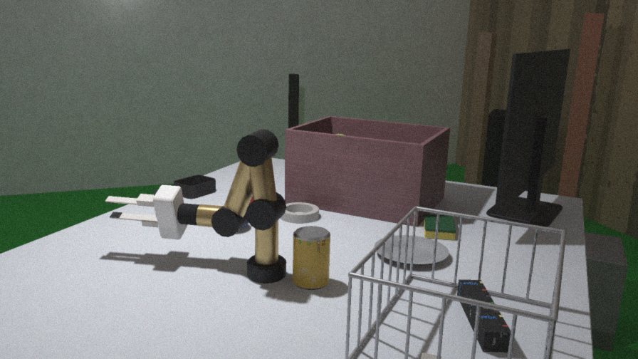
Query: Say which is more distant from the camera: the can at (311, 257) or the box at (489, 319).
Result: The can.
Query: Checking: how far is the spot at pixel (369, 358) from my camera right now (centimetres)?
Result: 85.6 cm.
Query: 200 cm: is the spot at pixel (237, 177) farther than that from the camera? (Y/N)
Result: N.
Query: How much distance separates the camera from the sponge at (443, 229) (centimetres)?
Result: 134.9 cm.
